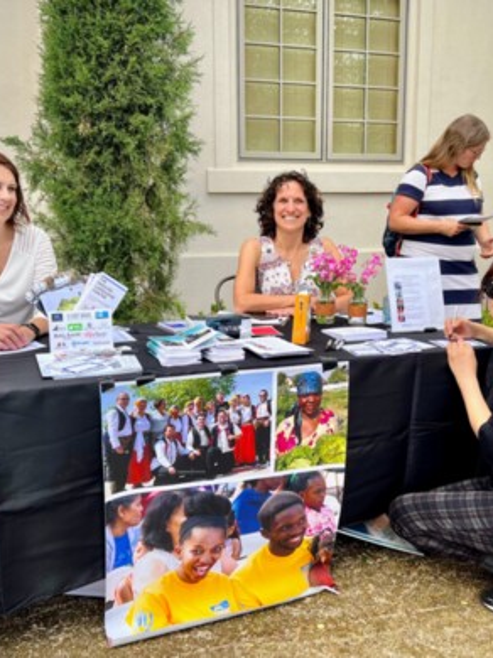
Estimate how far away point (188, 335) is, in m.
2.210
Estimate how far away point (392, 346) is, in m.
2.369
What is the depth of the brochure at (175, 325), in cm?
256.6
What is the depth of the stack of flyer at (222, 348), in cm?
213.5
